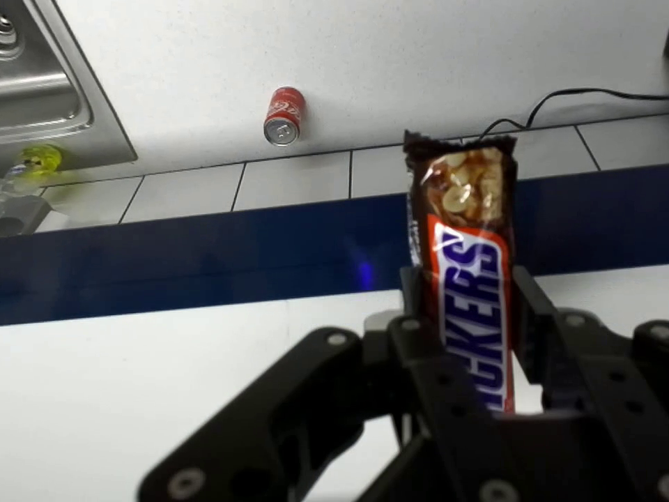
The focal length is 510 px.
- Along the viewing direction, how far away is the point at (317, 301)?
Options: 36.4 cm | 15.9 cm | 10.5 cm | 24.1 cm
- 24.1 cm
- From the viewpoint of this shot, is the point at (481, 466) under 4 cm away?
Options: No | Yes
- No
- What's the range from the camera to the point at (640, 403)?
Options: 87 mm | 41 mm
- 87 mm
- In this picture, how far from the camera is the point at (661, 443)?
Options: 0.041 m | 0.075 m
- 0.075 m
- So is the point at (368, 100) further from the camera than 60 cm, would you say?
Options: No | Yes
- Yes
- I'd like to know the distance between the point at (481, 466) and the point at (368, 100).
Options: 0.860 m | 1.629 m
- 0.860 m
